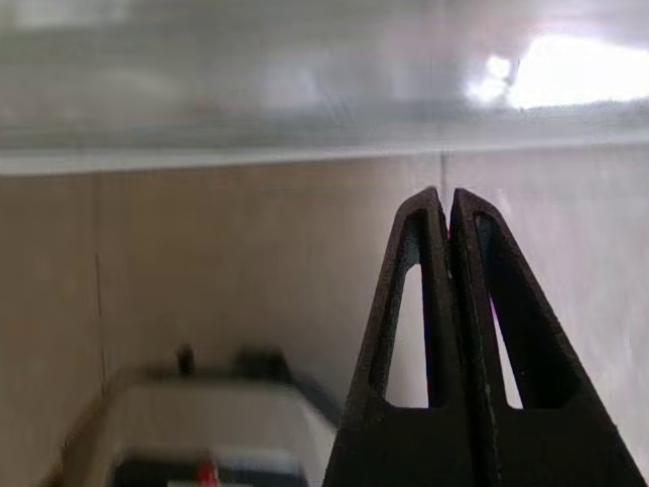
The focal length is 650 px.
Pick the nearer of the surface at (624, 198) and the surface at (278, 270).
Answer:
The surface at (624, 198).
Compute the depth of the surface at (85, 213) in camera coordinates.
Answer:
122.6 cm.
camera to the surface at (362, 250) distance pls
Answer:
108.6 cm.
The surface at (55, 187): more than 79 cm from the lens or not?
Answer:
Yep.
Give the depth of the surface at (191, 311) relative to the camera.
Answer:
119.2 cm.
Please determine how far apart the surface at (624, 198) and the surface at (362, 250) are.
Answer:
42.4 cm.
